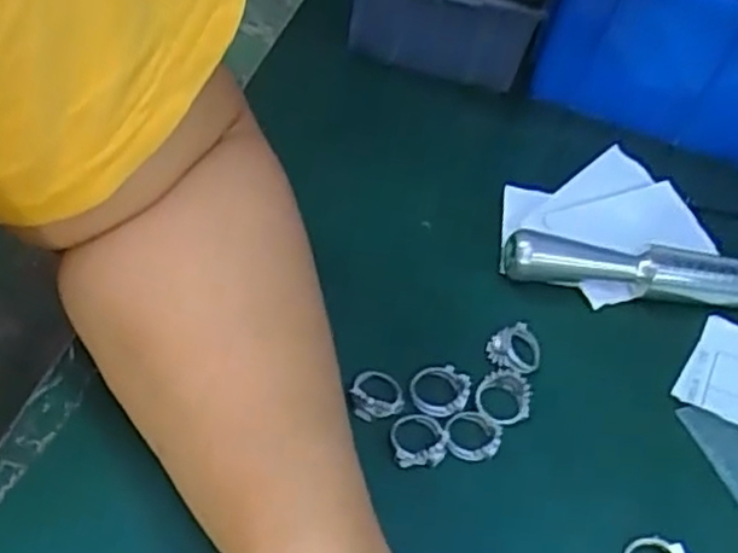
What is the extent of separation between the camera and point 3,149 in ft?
0.716

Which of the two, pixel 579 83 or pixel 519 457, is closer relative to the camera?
pixel 519 457

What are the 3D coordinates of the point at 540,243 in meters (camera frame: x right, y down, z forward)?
(0.074, -0.013, 0.369)

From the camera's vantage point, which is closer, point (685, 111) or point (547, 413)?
point (547, 413)

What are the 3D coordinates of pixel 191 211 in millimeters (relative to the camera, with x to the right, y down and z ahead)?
(-62, -22, 278)

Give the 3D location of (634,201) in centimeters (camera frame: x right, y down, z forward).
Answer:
(12.4, -3.3, 40.6)

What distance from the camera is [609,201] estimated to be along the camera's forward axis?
40.2 centimetres

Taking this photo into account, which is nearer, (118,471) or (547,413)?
(118,471)

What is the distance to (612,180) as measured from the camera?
0.407m

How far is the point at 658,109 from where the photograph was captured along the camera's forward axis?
43.7 cm

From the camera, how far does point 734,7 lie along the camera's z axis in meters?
0.390

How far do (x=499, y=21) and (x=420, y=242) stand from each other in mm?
115

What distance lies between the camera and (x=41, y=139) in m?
0.221

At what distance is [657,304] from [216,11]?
0.236m

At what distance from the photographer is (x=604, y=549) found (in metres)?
0.300

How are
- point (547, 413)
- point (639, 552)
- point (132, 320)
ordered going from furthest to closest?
point (547, 413) > point (639, 552) > point (132, 320)

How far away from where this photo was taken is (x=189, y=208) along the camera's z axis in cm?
27.9

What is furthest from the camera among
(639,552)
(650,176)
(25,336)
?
(25,336)

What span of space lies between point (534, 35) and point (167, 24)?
232 millimetres

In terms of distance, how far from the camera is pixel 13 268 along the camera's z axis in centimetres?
117.8

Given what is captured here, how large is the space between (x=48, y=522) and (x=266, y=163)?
0.513 feet

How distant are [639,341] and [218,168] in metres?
0.198

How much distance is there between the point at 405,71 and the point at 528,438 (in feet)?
0.766
